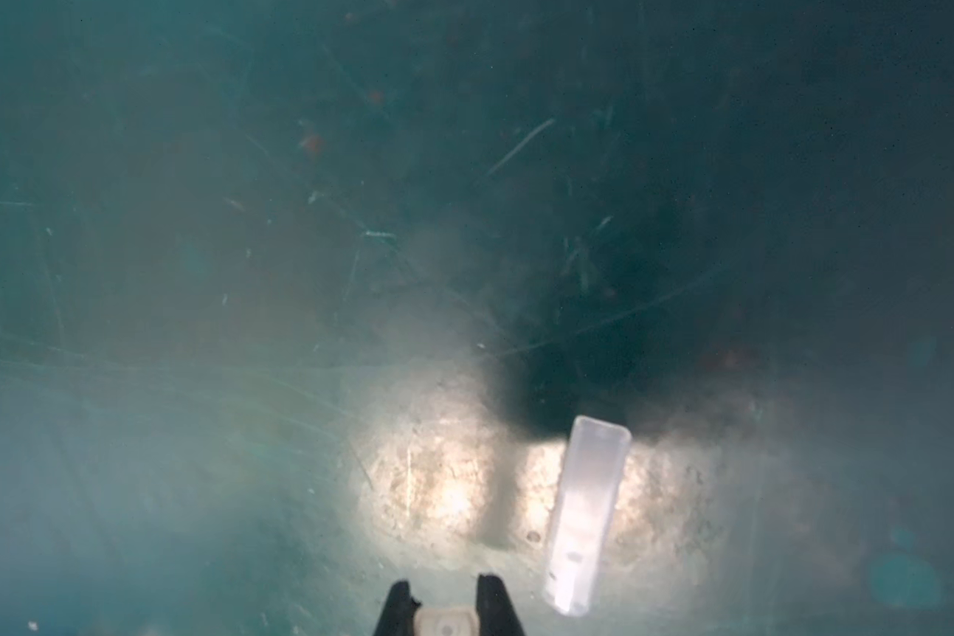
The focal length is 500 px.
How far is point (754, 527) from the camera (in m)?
0.102
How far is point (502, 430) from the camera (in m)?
0.114
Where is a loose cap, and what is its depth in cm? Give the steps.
Position in the image: (585, 515)
Opposite edges: (551, 509), (611, 524)
Span in the image = sqrt((611 - 551)^2 + (524 - 509)^2) = 62 px
Physical span ≈ 1.3 cm
Distance = focal length * physical span / span in the image = 500 * 1.3 / 62 = 10.5 cm
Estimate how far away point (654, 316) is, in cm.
9.6
